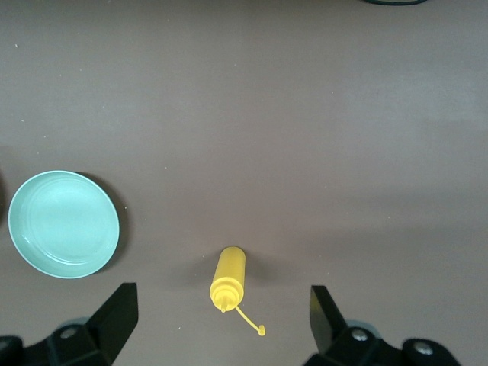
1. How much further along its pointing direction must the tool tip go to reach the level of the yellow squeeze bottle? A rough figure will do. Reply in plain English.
In the gripper's forward direction, the gap from the tips to the yellow squeeze bottle measures 232 mm.
